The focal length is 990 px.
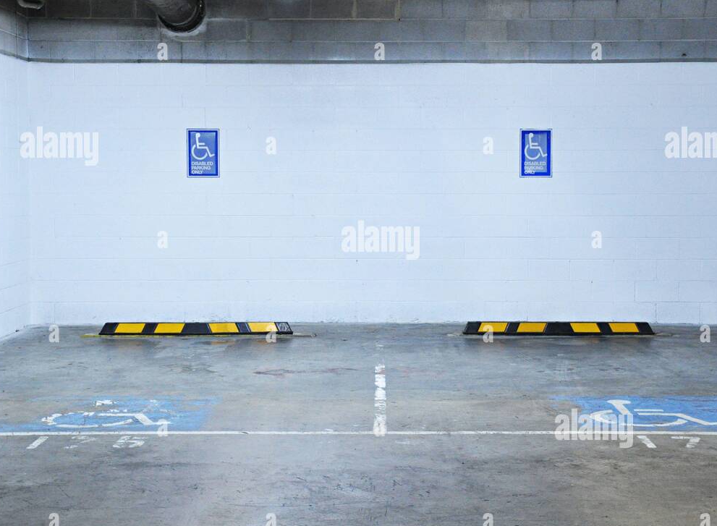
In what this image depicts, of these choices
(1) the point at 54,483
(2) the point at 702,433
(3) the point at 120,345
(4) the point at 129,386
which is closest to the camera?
(1) the point at 54,483

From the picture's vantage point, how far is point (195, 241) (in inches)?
457

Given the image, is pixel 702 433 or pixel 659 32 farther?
pixel 659 32

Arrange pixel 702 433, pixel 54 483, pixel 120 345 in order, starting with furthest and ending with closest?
1. pixel 120 345
2. pixel 702 433
3. pixel 54 483

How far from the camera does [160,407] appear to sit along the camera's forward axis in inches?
299

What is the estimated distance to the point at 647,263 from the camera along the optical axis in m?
11.6

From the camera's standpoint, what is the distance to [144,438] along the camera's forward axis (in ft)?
21.9

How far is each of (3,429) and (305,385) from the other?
253 centimetres

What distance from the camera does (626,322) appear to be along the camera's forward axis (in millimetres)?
11481

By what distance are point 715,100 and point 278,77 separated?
508 centimetres

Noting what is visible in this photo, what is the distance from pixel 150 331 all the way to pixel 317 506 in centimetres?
623

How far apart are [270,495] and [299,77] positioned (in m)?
7.02

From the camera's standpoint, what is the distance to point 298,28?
11.5 m

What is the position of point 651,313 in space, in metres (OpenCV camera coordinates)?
(3.43, 0.59, 11.56)

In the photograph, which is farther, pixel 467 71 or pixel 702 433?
pixel 467 71

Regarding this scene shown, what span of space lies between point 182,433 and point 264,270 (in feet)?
16.3

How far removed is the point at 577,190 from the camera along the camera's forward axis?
11550 millimetres

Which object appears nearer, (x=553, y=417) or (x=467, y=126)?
(x=553, y=417)

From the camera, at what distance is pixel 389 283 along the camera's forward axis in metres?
11.7

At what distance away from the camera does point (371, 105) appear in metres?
11.6

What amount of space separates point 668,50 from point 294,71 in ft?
14.2

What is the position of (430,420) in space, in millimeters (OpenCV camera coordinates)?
(526, 1142, 7212)

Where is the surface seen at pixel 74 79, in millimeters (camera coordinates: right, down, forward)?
(-3262, -2100, 11515)
